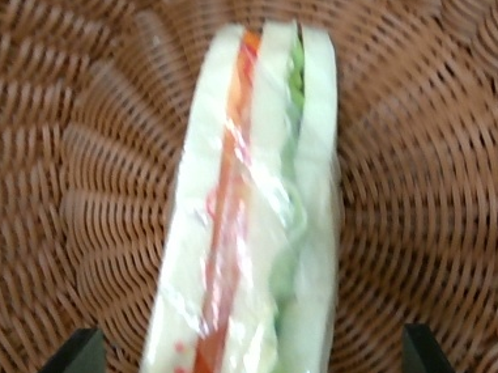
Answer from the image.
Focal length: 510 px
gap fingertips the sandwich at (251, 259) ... 3 centimetres.
